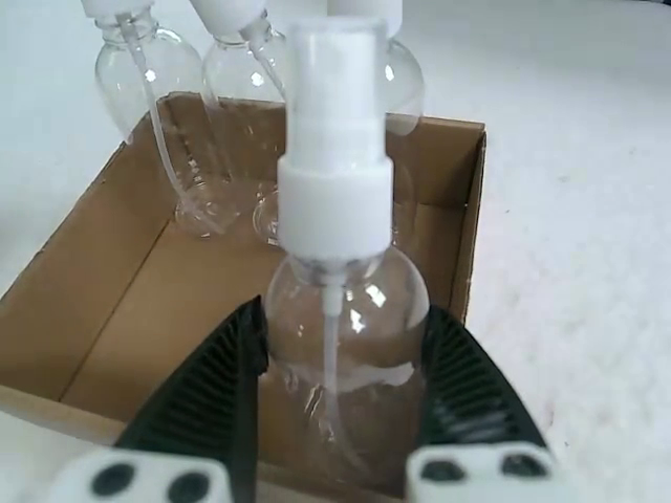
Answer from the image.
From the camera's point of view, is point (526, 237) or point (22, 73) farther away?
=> It's point (22, 73).
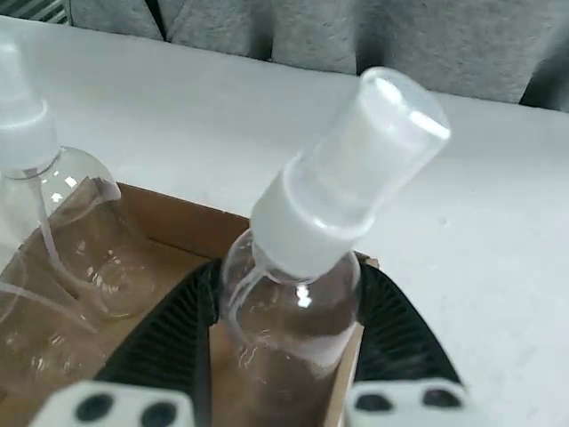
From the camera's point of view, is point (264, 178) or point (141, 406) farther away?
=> It's point (264, 178).
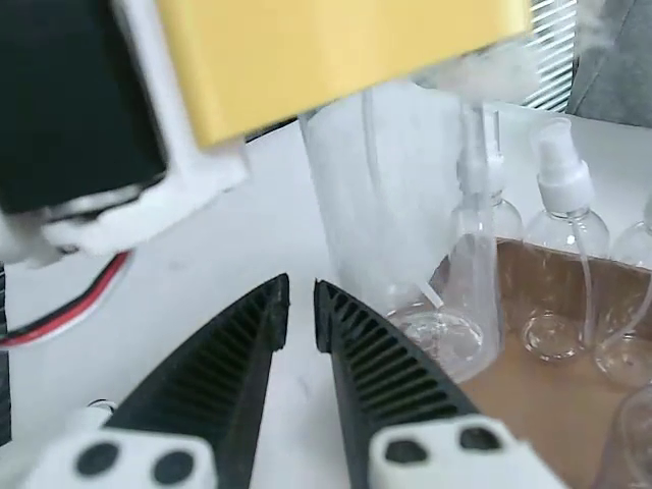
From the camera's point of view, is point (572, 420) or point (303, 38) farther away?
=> It's point (572, 420).
